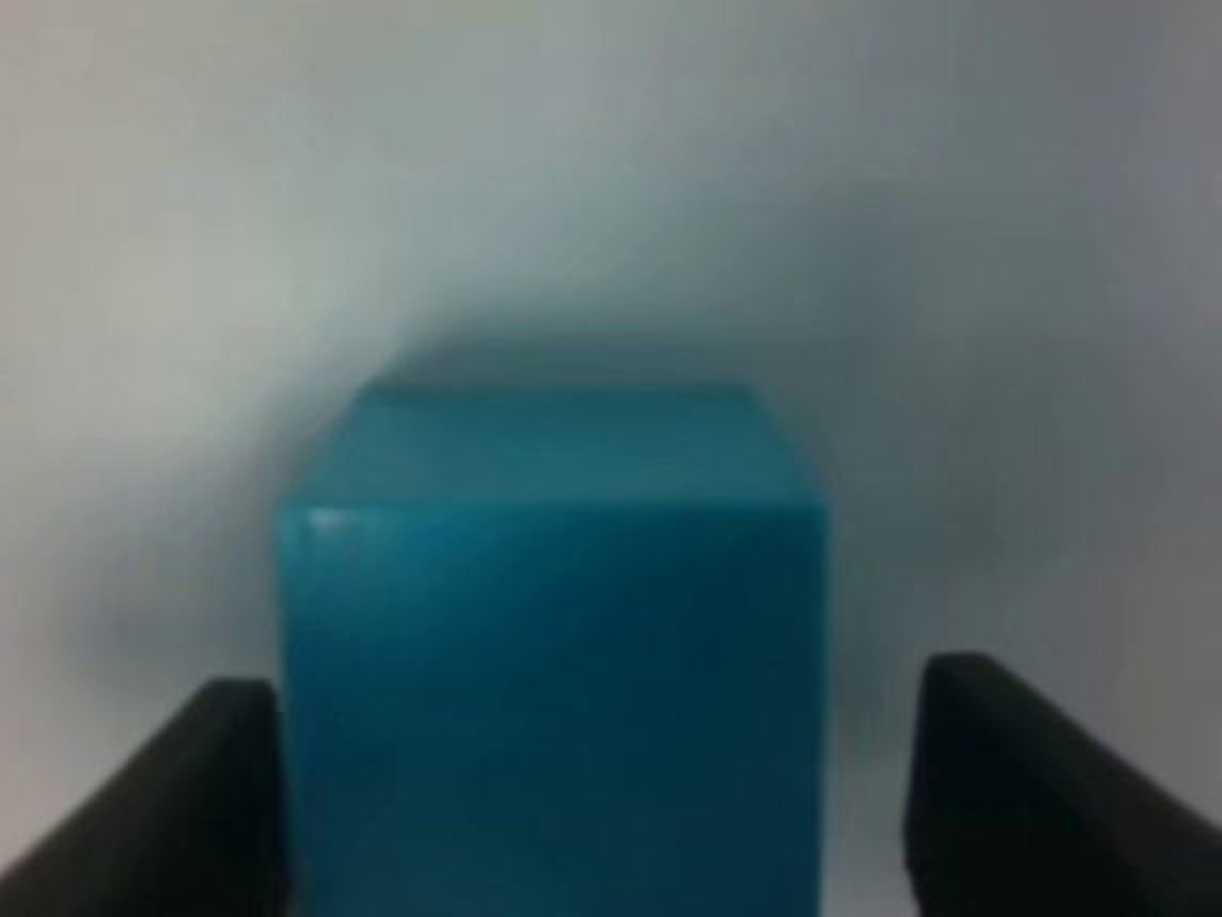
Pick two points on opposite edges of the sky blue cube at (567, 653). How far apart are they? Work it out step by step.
Real span ~ 3.8 cm
Endpoints: (285, 653), (823, 653)
Apparent span = 823 - 285 = 538 px
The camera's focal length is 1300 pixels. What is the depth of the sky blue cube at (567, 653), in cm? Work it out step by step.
Distance = focal length * real span / apparent span = 1300 * 3.8 / 538 = 9.2 cm
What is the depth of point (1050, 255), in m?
0.119
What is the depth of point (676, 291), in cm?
11.9
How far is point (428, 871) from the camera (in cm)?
9.6
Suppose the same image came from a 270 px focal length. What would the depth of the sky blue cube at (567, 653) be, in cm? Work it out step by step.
Distance = focal length * real span / apparent span = 270 * 3.8 / 538 = 1.9 cm
